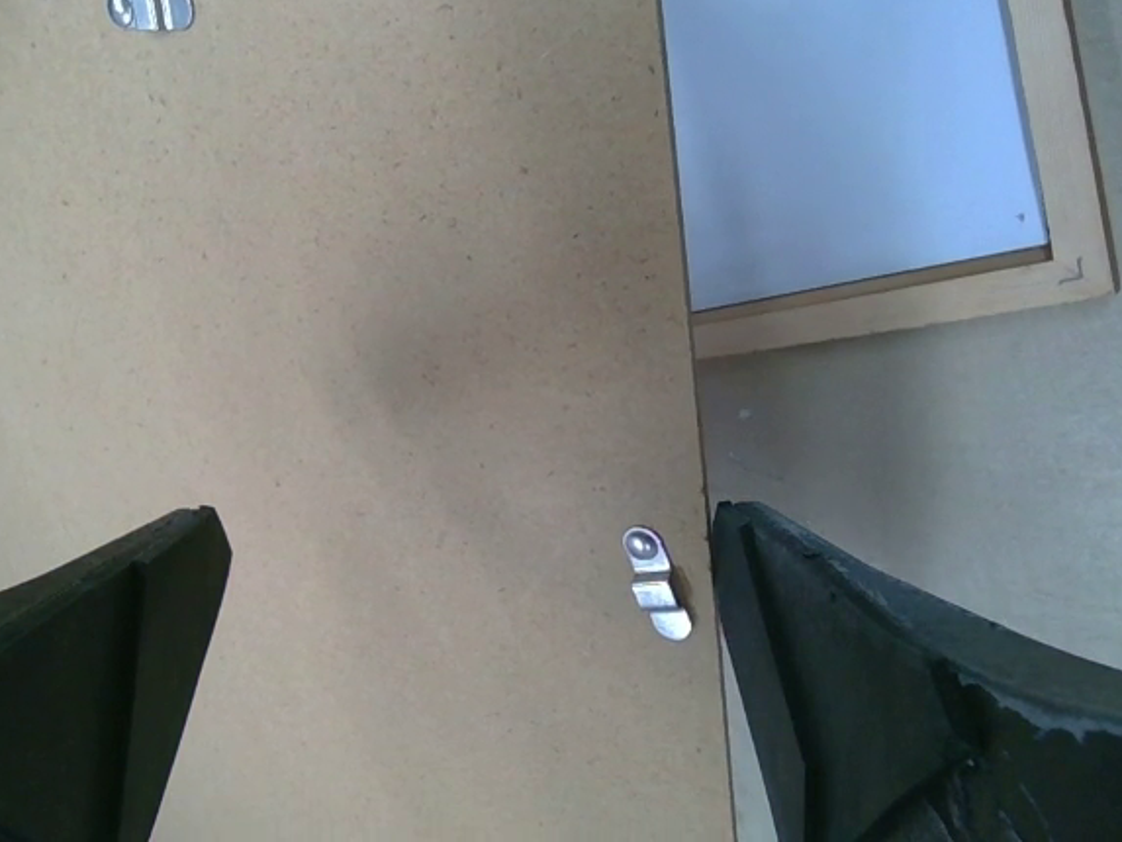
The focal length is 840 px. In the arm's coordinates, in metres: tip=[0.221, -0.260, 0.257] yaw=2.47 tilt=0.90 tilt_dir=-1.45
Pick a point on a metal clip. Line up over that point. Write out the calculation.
Metal clip: at (643, 543)
Spot straight below the gripper: (510, 504)
Gap right in the picture ≈ 0.025 m
Gap up in the picture ≈ -0.002 m
Picture right, in the arm's axes = (cos(yaw), sin(yaw)) = (cos(2.47), sin(2.47)) = (-0.783, 0.622)
Picture up, in the arm's axes = (-sin(yaw), cos(yaw)) = (-0.622, -0.783)
Move = gap right · picture right + gap up · picture up = 0.025 · (-0.783, 0.622) + (-0.002) · (-0.622, -0.783) = (-0.018, 0.017) m
Target = tip + move = (0.221, -0.260) + (-0.018, 0.017) = (0.203, -0.243) m
Length of the move = √((-0.018)² + 0.017²) = 0.025 m
Lined up to begin with (within 0.02 m)? 0.025 ≥ 0.02, so no
